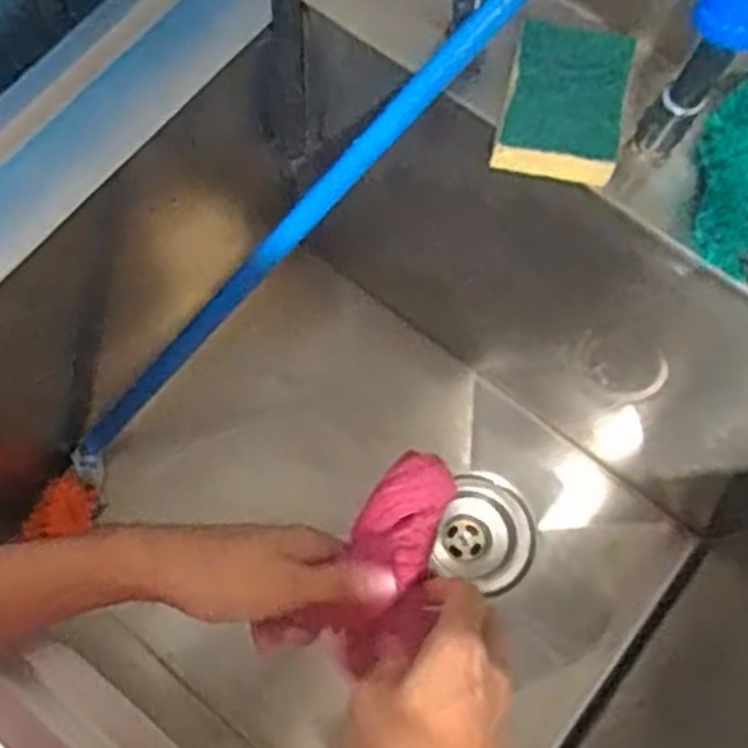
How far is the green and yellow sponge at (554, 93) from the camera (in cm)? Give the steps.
Edge pixels: (579, 26), (550, 180)
Real size: about 10.0 cm
Size in pixels = sqrt((579 - 550)^2 + (180 - 26)^2) = 157 px
Focal length: about 870 px
Depth = focal length * real size / size in pixels = 870 * 10.0 / 157 = 55.4 cm
